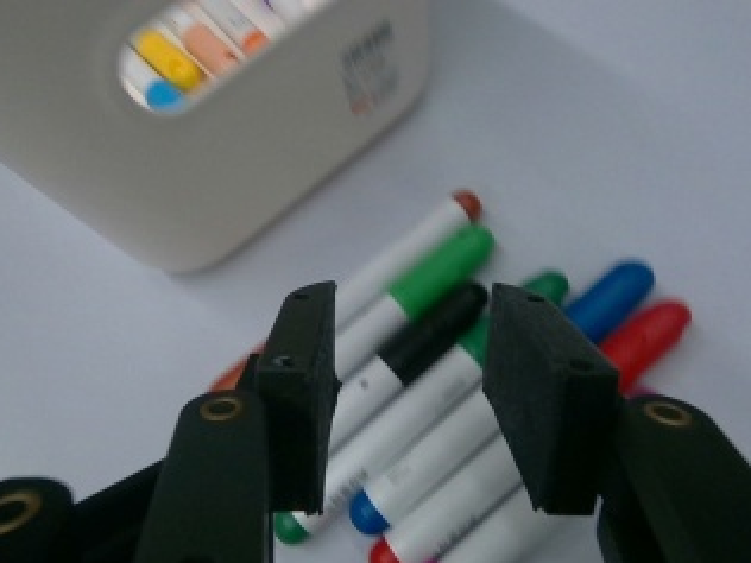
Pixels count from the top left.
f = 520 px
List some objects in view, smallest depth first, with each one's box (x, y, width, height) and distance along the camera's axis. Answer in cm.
blue marker: [349, 261, 305, 273]; 16.6 cm
red marker: [599, 299, 93, 95]; 17.0 cm
green marker: [273, 271, 295, 273]; 17.7 cm
green marker: [335, 226, 159, 152]; 19.6 cm
red marker: [212, 190, 270, 202]; 20.5 cm
yellow marker: [133, 31, 71, 59]; 26.9 cm

